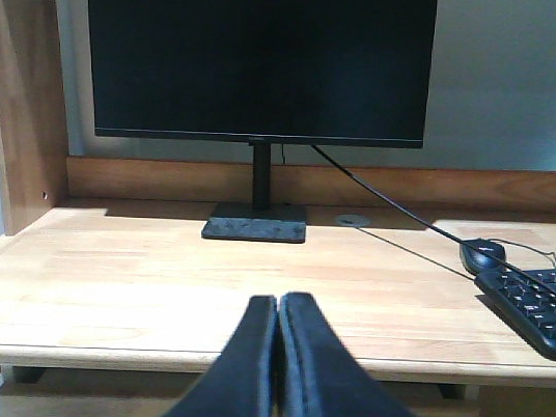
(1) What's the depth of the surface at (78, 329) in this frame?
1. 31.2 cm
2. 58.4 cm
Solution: 2
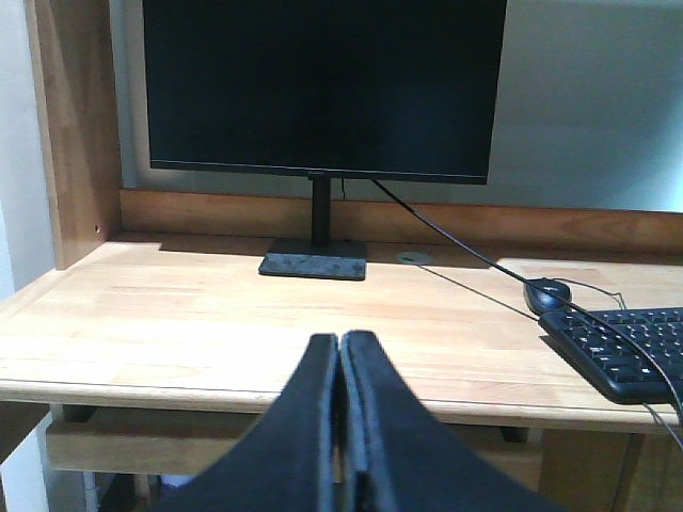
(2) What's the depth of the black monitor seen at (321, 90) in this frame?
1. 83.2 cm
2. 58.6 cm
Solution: 1
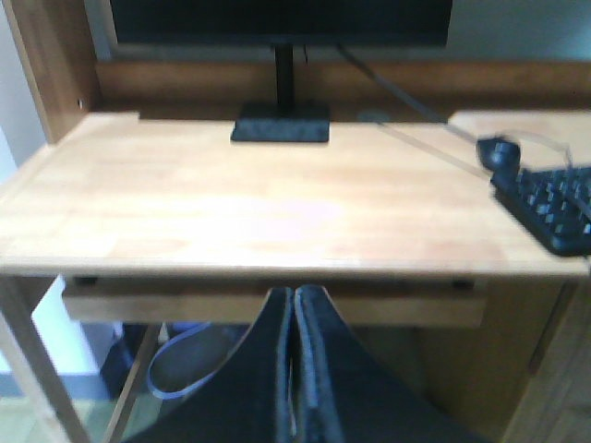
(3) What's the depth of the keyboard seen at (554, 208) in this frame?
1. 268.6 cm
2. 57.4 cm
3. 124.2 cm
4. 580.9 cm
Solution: 2
